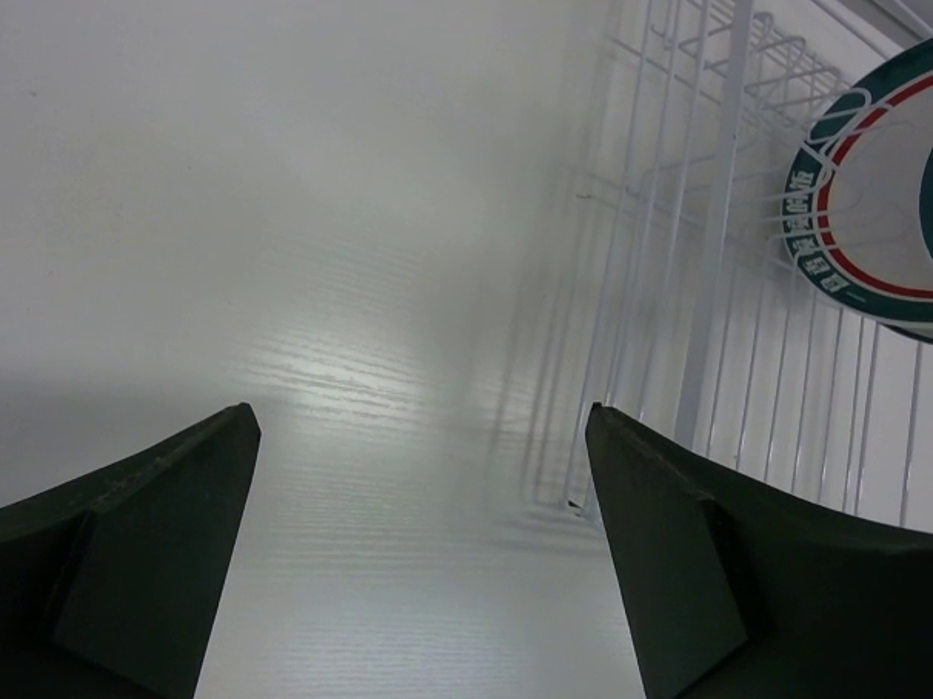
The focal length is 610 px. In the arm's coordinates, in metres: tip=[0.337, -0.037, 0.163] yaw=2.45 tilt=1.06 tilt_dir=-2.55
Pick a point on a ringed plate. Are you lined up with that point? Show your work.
Ringed plate: at (872, 205)
Where the gripper would land if it went straight down: (286, 420)
Gap right in the image: about 0.374 m
Gap up in the image: about 0.141 m
Image right, in the arm's axes = (cos(yaw), sin(yaw)) = (cos(2.45), sin(2.45)) = (-0.770, 0.638)
Image up, in the arm's axes = (-sin(yaw), cos(yaw)) = (-0.638, -0.770)
Move = gap right * image right + gap up * image up = 0.374 * (-0.770, 0.638) + 0.141 * (-0.638, -0.770) = (-0.378, 0.130) m
Goal = tip + move = (0.337, -0.037) + (-0.378, 0.130) = (-0.041, 0.093) m
Length of the move = sqrt((-0.378)^2 + 0.130^2) = 0.400 m
Lined up (within 0.02 m)? 0.400 >= 0.02, so no
